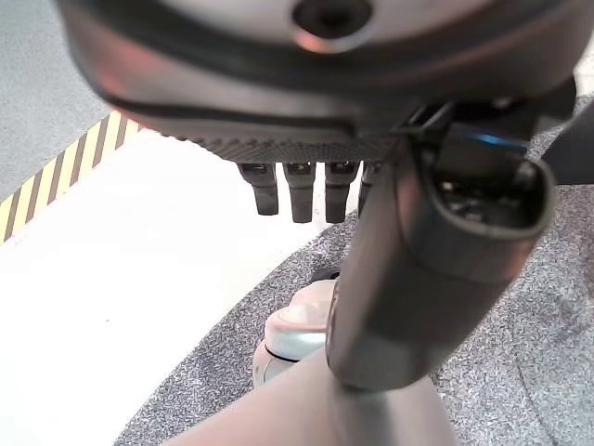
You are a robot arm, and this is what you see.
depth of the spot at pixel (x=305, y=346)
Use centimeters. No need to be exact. I'd say 20 centimeters.
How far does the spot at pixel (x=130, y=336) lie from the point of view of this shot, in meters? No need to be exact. Approximately 0.50 meters.
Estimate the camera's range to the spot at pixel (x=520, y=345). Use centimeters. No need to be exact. It's roughly 45 centimeters from the lens.
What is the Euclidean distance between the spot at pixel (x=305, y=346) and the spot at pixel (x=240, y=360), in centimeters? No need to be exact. Straight line: 33 centimeters.
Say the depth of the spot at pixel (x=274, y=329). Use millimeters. 224 millimeters or so.
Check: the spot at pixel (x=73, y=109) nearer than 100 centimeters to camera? yes
